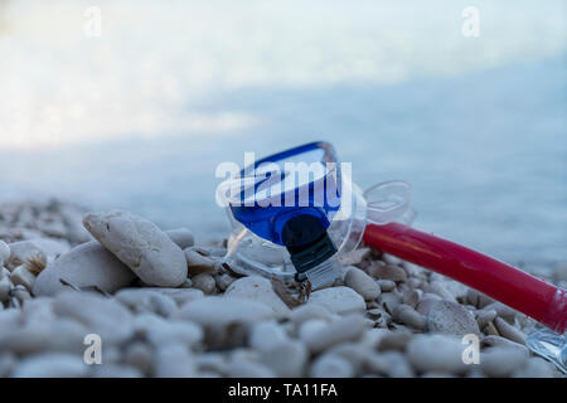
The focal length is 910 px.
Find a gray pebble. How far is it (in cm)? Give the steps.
Pixel: (52, 367)
Opposite edges: (14, 369), (87, 365)
Apparent span = sqrt((87 - 14)^2 + (369 - 365)^2) = 73 px
Real span: about 4.9 cm
Depth = focal length * real span / apparent span = 910 * 4.9 / 73 = 61.1 cm
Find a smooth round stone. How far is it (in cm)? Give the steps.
Pixel: (139, 247)
Opposite edges: (90, 213), (185, 277)
Apparent span = sqrt((185 - 90)^2 + (277 - 213)^2) = 115 px
Real span: about 10.2 cm
Depth = focal length * real span / apparent span = 910 * 10.2 / 115 = 80.7 cm
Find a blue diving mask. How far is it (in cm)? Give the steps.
Pixel: (297, 215)
Opposite edges: (232, 231), (401, 183)
Apparent span = sqrt((401 - 232)^2 + (231 - 183)^2) = 176 px
Real span: about 16.8 cm
Depth = focal length * real span / apparent span = 910 * 16.8 / 176 = 86.9 cm
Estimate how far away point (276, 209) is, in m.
0.843
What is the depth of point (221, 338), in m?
0.667
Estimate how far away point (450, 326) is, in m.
0.844
